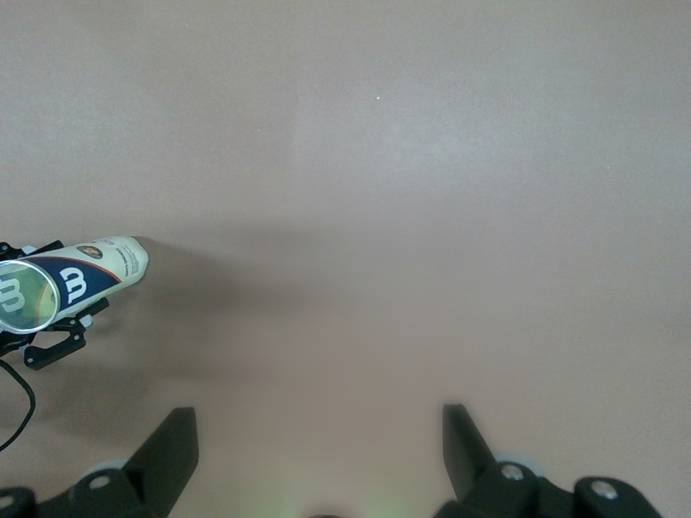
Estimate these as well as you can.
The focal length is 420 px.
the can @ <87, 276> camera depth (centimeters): 46.1
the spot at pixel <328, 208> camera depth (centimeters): 59.5
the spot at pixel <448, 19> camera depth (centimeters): 54.8
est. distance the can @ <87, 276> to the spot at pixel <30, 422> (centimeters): 37.8
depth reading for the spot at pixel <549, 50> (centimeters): 55.4
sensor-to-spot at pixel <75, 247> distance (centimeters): 48.2
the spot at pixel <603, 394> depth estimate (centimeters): 64.3
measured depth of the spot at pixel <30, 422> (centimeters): 65.9
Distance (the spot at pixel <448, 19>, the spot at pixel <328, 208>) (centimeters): 29.6
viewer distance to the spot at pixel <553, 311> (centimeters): 62.0
